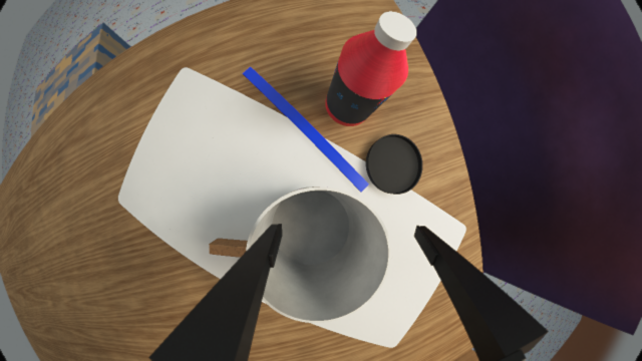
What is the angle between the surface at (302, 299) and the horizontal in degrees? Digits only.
90
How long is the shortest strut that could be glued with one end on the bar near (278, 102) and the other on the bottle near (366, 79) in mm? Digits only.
29
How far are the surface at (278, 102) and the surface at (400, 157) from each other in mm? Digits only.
193
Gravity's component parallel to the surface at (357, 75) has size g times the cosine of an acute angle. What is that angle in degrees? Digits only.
28
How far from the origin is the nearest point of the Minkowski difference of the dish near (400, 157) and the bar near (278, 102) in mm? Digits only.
6
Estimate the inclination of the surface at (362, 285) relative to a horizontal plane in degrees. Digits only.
90
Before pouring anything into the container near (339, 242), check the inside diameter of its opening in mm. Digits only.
110
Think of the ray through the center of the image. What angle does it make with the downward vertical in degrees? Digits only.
6
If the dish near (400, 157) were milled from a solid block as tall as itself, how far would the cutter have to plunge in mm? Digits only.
11
